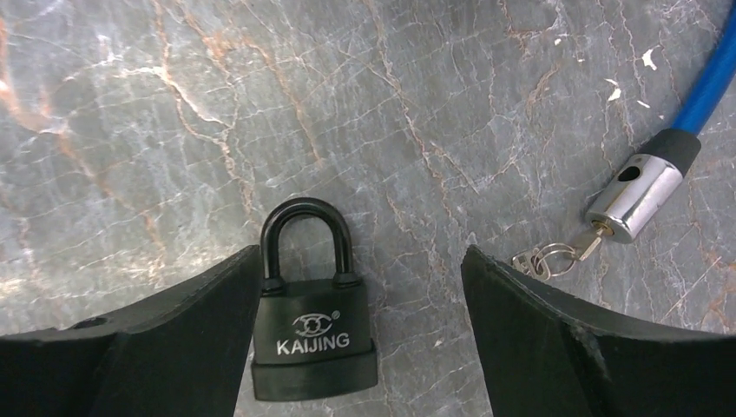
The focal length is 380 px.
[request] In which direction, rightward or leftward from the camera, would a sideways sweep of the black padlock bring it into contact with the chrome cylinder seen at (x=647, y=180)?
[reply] Rightward
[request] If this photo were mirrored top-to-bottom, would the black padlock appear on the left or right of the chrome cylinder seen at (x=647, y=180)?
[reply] Left
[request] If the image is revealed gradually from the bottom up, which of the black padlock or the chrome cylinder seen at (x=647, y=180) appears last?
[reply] The chrome cylinder
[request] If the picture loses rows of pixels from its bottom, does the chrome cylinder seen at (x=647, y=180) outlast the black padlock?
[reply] Yes
